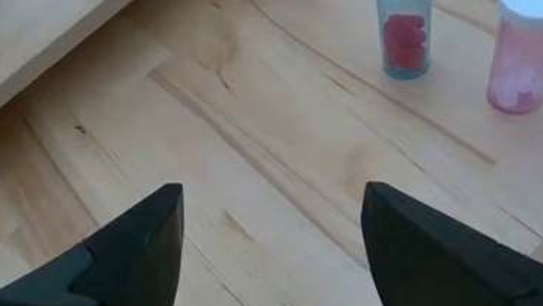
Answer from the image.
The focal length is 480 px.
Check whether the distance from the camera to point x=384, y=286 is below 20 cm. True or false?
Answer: True
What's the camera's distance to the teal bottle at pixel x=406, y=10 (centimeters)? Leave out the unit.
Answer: 20.4
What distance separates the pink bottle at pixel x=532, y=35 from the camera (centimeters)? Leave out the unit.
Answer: 17.9
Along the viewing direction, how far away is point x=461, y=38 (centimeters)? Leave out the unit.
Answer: 25.1
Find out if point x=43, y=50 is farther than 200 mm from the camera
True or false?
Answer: True
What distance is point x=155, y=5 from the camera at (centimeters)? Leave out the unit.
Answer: 32.3
